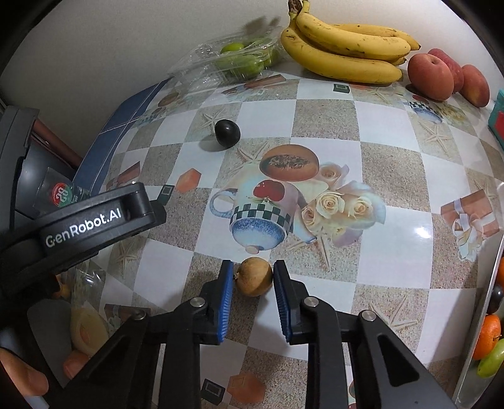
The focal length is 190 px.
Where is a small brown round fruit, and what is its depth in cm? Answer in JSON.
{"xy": [254, 276], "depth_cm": 11.5}
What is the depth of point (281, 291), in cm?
8.9
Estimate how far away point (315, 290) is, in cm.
12.2
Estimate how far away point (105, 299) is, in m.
0.18
